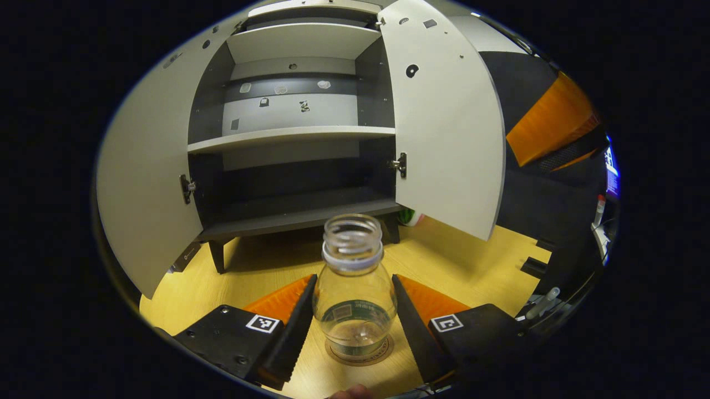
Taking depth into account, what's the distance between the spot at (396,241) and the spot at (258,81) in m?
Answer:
0.755 m
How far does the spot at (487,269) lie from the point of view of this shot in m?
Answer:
0.291 m
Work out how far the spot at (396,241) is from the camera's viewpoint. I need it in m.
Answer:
0.451 m
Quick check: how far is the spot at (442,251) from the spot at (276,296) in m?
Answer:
0.405 m
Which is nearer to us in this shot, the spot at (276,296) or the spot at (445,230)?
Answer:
the spot at (276,296)
